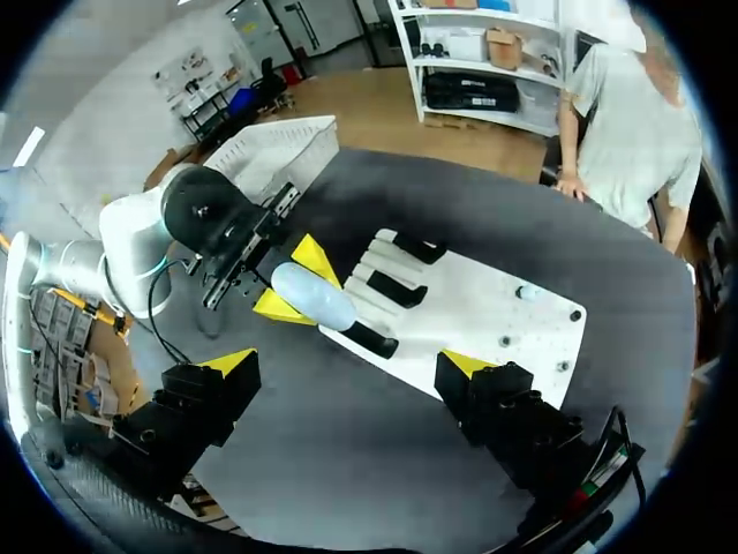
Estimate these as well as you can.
Q: distance between the spot at pixel x=407, y=206 and the case seen at x=313, y=296? Answer in inches. Format: JSON Answer: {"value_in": 10.1}
What is the depth value of the case seen at x=313, y=296? Answer in inches. Format: JSON Answer: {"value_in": 5.3}
Estimate how far from the lens the spot at pixel x=542, y=287 is. Answer in inches. Format: JSON Answer: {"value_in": 9.0}
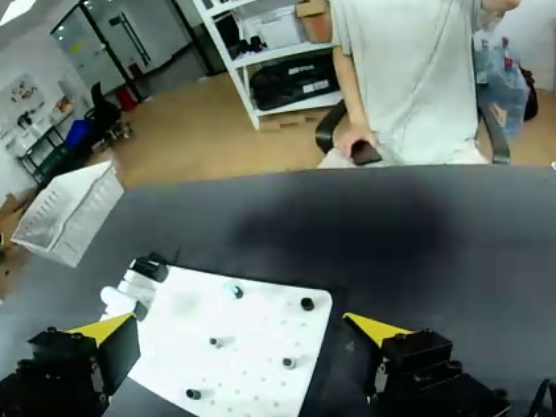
Q: distance between the board seen at x=239, y=370 and the case seen at x=116, y=300? Answer in inches. Format: JSON Answer: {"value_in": 7.3}
What is the depth value of the spot at pixel x=145, y=20? Answer in inches. Format: JSON Answer: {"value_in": 118.0}
Estimate how far from the lens the spot at pixel x=81, y=114 is. Answer in inches. Format: JSON Answer: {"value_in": 137.0}
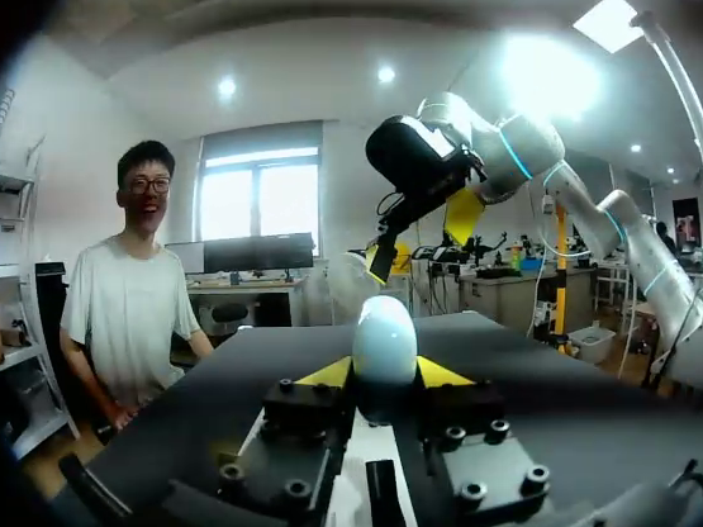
Q: distance between the spot at pixel x=207, y=330 and the spot at pixel x=409, y=145? Answer in inches. Format: JSON Answer: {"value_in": 111.5}
What is the depth value of the spot at pixel x=579, y=337? Answer in inches. Format: JSON Answer: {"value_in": 48.7}
Estimate how far from the lens the spot at pixel x=509, y=188 is. Answer in inches. Format: JSON Answer: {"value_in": 14.2}
